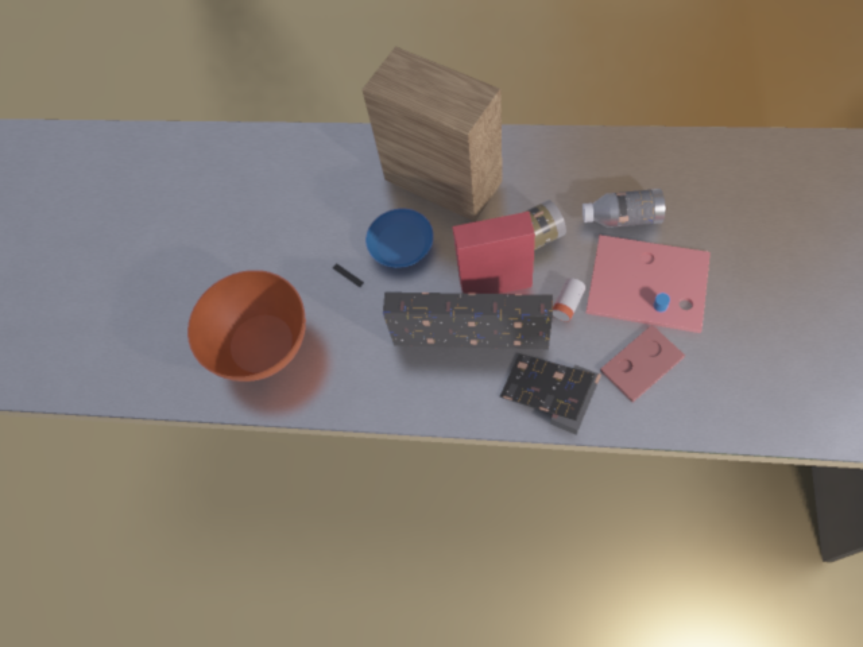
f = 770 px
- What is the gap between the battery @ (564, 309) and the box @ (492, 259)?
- 0.047 m
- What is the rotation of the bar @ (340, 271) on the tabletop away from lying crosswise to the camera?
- 39°
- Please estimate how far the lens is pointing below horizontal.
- 65°
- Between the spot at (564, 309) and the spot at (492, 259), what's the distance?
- 0.143 m
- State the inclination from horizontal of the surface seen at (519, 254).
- 90°
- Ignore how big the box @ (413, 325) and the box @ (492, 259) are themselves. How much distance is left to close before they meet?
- 0.047 m
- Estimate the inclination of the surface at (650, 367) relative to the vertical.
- 90°
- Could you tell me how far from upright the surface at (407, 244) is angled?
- 90°
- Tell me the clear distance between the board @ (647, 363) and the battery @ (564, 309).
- 0.087 m
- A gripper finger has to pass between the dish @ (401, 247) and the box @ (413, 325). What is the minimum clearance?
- 0.094 m
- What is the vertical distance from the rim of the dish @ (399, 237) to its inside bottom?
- 0.019 m
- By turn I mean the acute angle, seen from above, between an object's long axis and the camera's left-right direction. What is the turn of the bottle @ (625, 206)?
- 3°
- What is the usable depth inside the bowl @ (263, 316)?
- 0.080 m
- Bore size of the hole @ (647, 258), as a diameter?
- 0.022 m
